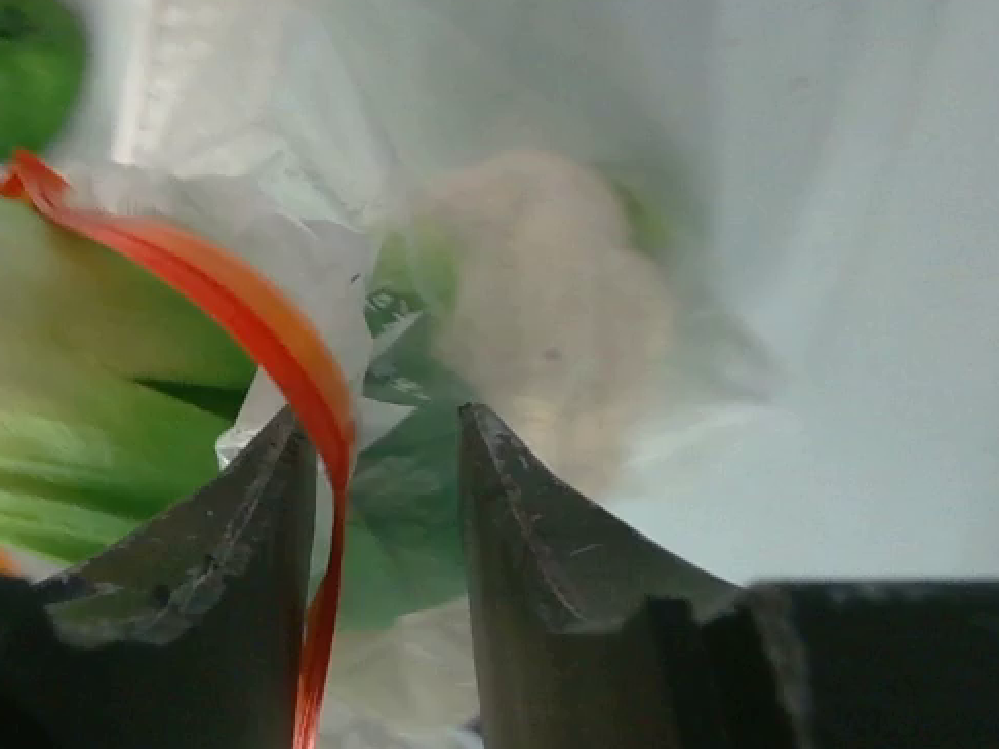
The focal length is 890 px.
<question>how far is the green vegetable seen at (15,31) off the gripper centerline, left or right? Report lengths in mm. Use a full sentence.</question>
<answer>For the fingers to line up with the green vegetable seen at (15,31), the hand should shift 196 mm left.</answer>
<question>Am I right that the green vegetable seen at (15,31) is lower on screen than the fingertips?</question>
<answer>No.</answer>
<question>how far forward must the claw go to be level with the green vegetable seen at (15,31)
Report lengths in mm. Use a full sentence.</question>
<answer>Projected onto the approach axis, the distance from the fingertips to the green vegetable seen at (15,31) comes to 326 mm.</answer>
